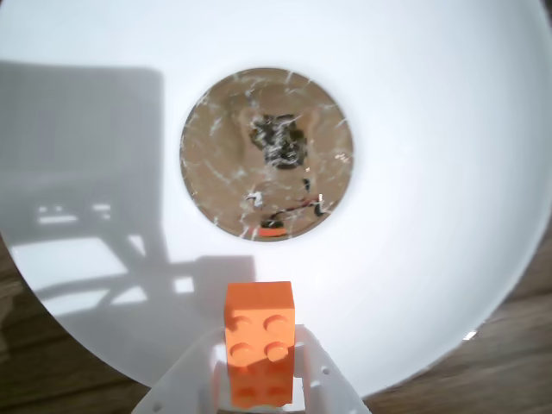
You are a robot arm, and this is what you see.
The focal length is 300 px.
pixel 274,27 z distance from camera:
3.8 inches
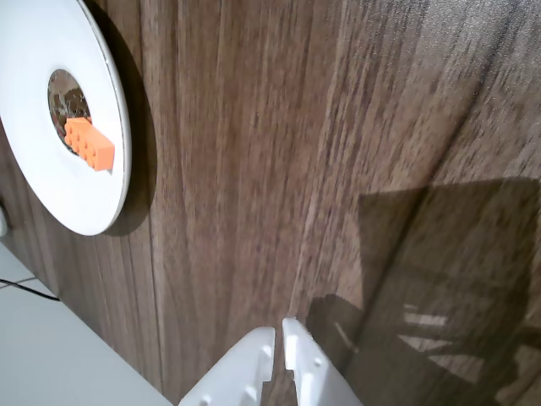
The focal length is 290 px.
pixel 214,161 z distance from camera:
6.1 inches
